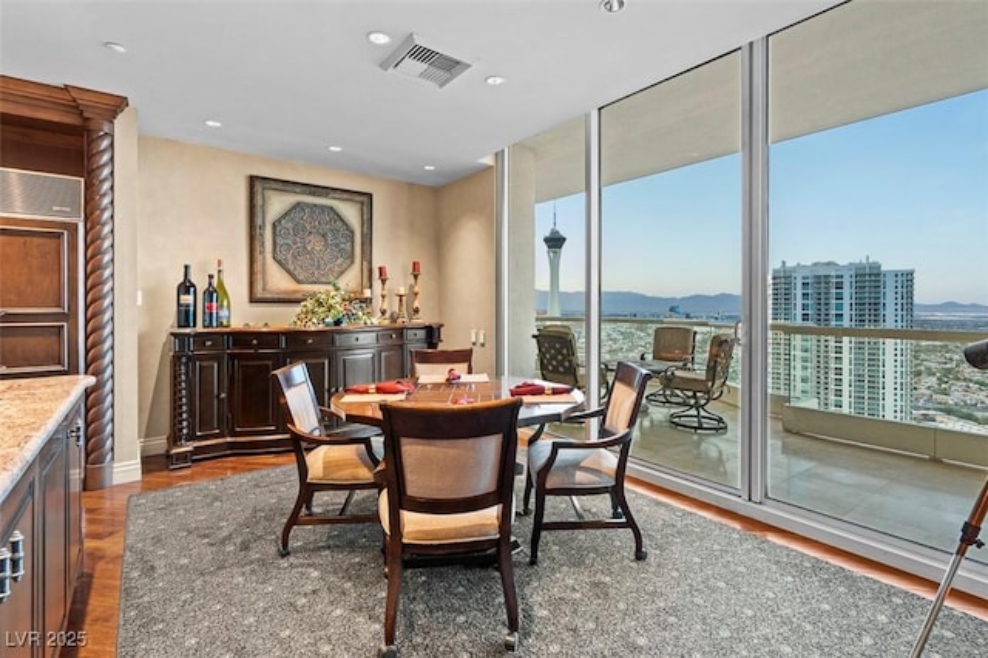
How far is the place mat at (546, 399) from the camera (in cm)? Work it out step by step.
Opposite edges: (522, 401), (576, 397)
Actual span ≈ 27.0 cm
Span in the image = √((576 - 522)² + (401 - 397)²) = 54 px
Focal length ≈ 510 px
Depth = focal length · actual span / span in the image = 510 · 27.0 / 54 = 255.0 cm
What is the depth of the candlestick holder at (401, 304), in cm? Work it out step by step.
Opposite edges: (401, 287), (401, 322)
Actual span ≈ 38.5 cm
Span in the image = 322 - 287 = 35 px
Depth = focal length · actual span / span in the image = 510 · 38.5 / 35 = 561.0 cm
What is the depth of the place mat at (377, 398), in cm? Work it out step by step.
Opposite edges: (339, 398), (406, 397)
Actual span ≈ 34.0 cm
Span in the image = √((406 - 339)² + (398 - 397)²) = 67 px
Depth = focal length · actual span / span in the image = 510 · 34.0 / 67 = 258.8 cm
